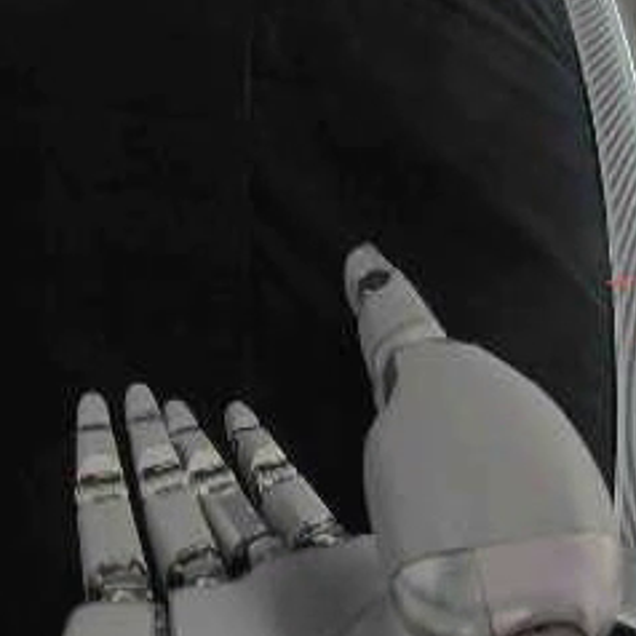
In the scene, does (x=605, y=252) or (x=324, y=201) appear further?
(x=605, y=252)

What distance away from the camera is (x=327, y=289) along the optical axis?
2.071 ft

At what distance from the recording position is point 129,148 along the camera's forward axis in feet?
1.848

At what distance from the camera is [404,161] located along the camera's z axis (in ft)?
2.312

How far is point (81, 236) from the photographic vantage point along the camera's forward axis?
0.532 m

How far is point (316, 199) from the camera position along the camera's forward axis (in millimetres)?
647

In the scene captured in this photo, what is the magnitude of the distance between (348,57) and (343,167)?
21.4 centimetres

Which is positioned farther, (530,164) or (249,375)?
(530,164)

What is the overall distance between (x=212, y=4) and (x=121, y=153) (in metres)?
0.313

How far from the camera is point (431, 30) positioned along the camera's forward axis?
764 millimetres

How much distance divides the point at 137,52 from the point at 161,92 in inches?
3.71

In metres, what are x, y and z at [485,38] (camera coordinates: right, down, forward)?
(0.446, -0.625, 0.817)

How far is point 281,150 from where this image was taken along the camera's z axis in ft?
2.090

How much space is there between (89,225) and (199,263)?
0.200 metres

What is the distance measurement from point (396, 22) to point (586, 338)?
0.823 metres

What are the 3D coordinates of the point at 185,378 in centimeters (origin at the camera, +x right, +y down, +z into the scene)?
(-21.4, 7.6, 56.1)

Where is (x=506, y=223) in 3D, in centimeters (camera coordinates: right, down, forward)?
(44.0, -18.3, 76.5)

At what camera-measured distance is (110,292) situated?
0.533 meters

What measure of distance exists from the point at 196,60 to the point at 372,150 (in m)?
0.374

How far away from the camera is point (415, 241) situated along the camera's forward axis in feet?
2.268

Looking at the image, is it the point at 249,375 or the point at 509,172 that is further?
the point at 509,172
